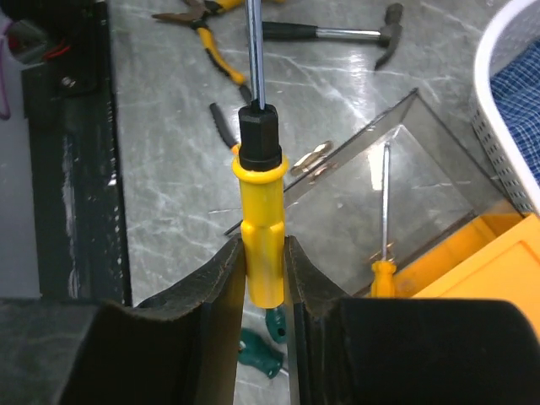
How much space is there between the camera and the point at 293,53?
1.214 ft

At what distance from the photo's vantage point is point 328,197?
0.355 meters

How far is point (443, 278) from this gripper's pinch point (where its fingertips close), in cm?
11.6

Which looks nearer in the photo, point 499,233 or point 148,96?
point 499,233

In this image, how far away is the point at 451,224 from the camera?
332mm

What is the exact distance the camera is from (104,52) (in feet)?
1.359

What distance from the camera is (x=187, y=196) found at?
0.387m

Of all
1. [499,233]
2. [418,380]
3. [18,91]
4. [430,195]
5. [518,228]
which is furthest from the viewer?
[18,91]

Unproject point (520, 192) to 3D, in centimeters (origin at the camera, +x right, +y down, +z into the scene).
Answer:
(19.5, -0.6, 26.2)

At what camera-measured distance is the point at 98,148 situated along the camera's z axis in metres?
0.410

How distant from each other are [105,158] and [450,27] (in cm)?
41.8

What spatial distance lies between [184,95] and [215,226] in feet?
0.526

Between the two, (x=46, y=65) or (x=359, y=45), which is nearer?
(x=359, y=45)

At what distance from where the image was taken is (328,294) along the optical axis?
3.24 inches

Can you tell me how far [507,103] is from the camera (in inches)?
11.56

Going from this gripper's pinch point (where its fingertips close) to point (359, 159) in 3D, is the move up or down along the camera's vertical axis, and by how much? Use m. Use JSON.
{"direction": "up", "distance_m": 0.062}

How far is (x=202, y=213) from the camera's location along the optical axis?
38.2 centimetres

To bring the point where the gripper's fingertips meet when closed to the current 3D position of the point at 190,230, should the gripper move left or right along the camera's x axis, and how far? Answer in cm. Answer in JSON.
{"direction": "left", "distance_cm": 9.5}

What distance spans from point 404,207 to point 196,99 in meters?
0.264

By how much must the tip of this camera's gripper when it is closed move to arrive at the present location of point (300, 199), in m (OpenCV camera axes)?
(0.031, -0.020, 0.212)

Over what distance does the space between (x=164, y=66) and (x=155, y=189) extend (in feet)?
0.493

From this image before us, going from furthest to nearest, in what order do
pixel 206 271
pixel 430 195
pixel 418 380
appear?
pixel 430 195 > pixel 206 271 > pixel 418 380

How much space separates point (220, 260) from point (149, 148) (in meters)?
0.330

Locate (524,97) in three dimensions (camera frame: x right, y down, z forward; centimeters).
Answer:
(21.6, -9.0, 28.6)

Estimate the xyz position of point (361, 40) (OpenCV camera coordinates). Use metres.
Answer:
(0.091, -0.173, 0.354)

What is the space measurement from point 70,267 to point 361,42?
0.432m

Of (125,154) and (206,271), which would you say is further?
(125,154)
